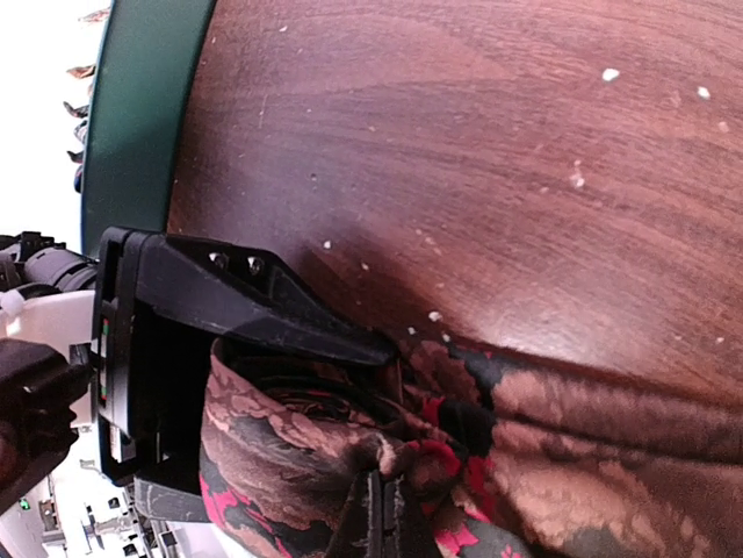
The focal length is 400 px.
1. If the robot turns its camera a little to the right, does the dark green tray at column 151, row 49 move toward the middle of the view? Format: JSON
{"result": "no"}
2. To slide the dark green tray at column 151, row 49 away from the centre of the photo, which side of it should I push, left or right? Format: JSON
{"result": "right"}
